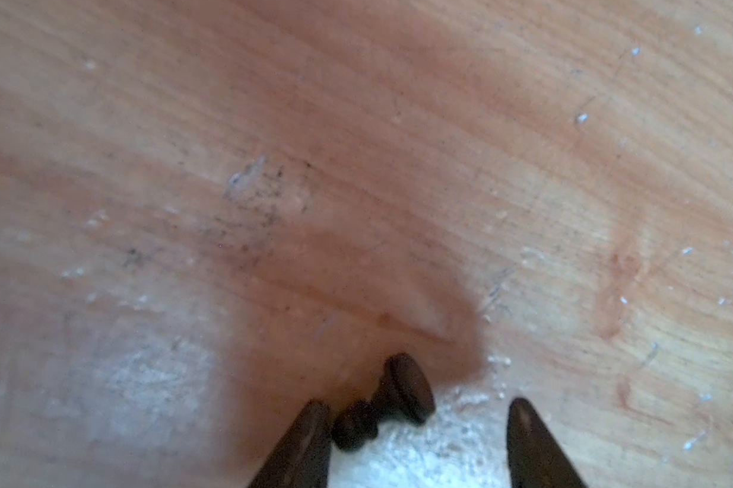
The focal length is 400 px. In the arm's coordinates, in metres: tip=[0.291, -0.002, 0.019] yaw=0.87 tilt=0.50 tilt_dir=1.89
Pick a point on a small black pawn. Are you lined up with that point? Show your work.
Small black pawn: pixel (406, 388)
Going straight down, the gripper lands at: (415, 418)
Offset right in the picture ≈ -0.002 m
Offset up in the picture ≈ 0.007 m
Picture right, in the arm's axes = (cos(yaw), sin(yaw)) = (cos(0.87), sin(0.87)) = (0.645, 0.764)
Picture up, in the arm's axes = (-sin(yaw), cos(yaw)) = (-0.764, 0.645)
Move = offset right × picture right + offset up × picture up = -0.002 × (0.645, 0.764) + 0.007 × (-0.764, 0.645) = (-0.007, 0.003) m
Target = tip + move = (0.291, -0.002) + (-0.007, 0.003) = (0.284, 0.001) m
Length of the move = √((-0.007)² + 0.003²) = 0.008 m
Lined up (within 0.02 m)? 0.008 < 0.02, so yes
